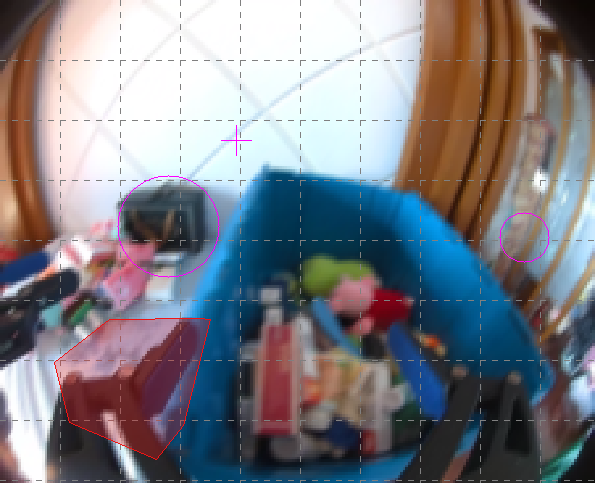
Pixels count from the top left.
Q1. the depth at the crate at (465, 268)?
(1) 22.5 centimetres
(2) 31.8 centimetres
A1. 2

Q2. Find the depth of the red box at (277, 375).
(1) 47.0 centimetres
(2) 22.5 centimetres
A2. 2

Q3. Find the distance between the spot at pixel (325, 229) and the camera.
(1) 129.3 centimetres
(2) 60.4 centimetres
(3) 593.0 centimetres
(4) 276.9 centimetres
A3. 2

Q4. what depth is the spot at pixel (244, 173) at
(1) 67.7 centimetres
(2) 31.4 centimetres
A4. 1

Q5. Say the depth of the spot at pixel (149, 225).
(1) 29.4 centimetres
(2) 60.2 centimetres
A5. 2

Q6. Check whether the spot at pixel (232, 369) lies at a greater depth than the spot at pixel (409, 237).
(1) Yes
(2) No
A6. 2

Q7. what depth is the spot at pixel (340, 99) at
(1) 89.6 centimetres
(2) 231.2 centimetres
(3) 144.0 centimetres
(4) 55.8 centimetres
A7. 4

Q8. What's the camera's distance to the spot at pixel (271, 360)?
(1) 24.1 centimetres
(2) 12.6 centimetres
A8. 1

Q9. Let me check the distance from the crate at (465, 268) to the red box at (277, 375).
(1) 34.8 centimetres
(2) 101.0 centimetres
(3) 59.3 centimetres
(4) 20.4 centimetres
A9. 1

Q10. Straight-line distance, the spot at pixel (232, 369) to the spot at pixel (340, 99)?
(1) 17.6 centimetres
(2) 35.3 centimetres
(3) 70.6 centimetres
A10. 3

